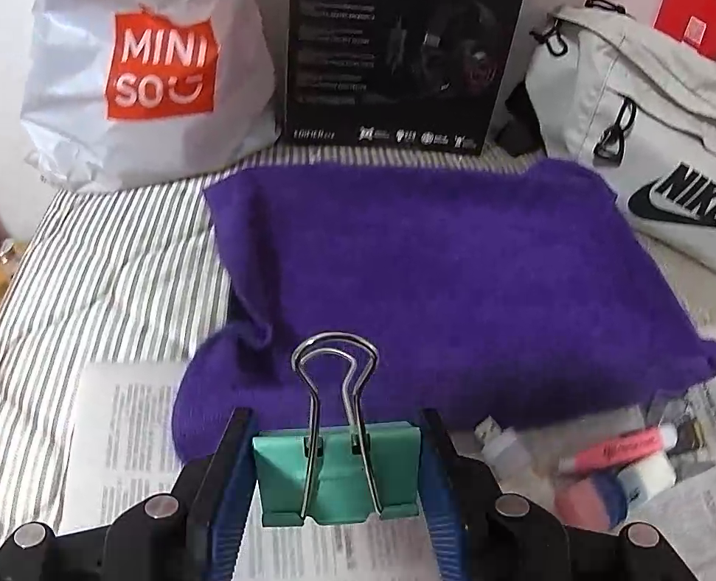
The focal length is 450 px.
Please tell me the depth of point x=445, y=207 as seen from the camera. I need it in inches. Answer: around 14.8 inches
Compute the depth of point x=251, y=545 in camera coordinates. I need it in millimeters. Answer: around 194 millimeters
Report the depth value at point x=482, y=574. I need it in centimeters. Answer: around 6.0 centimeters
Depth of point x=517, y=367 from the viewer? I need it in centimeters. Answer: around 27.9 centimeters
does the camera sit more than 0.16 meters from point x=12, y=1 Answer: yep
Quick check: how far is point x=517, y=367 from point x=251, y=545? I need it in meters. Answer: around 0.193 meters
